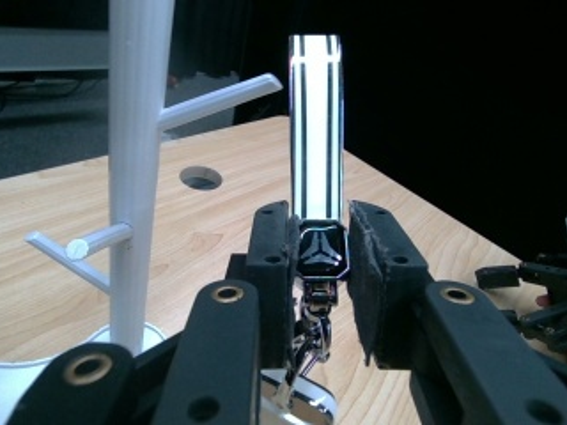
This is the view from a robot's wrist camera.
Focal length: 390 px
Answer this for the image: the white peg stand seen at column 137, row 133 closer to the camera than the surface at column 100, row 333?
Yes
the surface at column 128, row 94 further than 9.2 cm from cam
Yes
Give me the range from the camera to the surface at column 504, row 232. Report lengths in centimeters. Round it. Leave out the unit.
71
Need depth of the surface at column 429, row 319 from the camera. Report lengths in centimeters. Round it. Leave out the unit.
7
What's the depth to the surface at column 39, row 192, in centimeters? Round it. Leave out the unit.
37
Compare the surface at column 225, row 319 with the surface at column 133, row 131: which one is closer to the camera?
surface at column 225, row 319
Roughly how far is the surface at column 100, row 333 from the white peg stand seen at column 137, row 133 in the actual scene, in centimeters? Round it. Leave out the unit.
17
